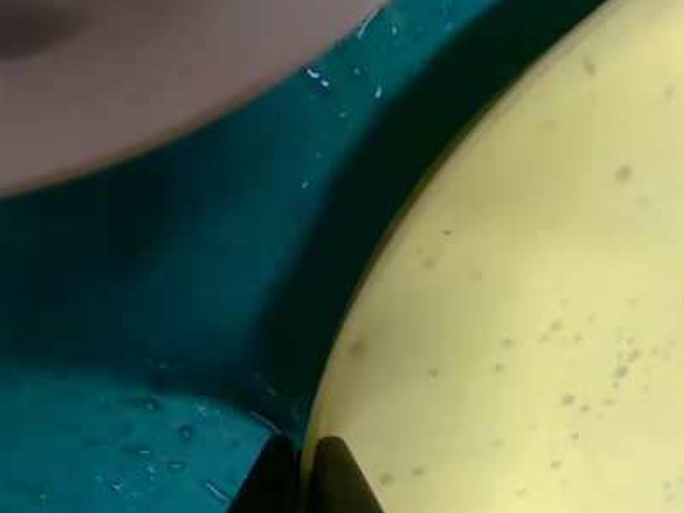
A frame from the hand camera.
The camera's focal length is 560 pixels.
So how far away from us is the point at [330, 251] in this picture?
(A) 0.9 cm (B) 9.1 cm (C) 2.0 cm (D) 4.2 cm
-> (B) 9.1 cm
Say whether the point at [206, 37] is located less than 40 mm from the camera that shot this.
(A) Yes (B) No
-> (B) No
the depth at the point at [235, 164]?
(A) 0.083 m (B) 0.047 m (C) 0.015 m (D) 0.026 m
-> (A) 0.083 m
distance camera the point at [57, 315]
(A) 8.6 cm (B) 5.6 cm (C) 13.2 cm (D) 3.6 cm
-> (A) 8.6 cm
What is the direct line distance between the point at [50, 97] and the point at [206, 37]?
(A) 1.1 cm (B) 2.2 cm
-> (B) 2.2 cm
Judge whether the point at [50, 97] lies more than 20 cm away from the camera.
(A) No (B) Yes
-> (A) No
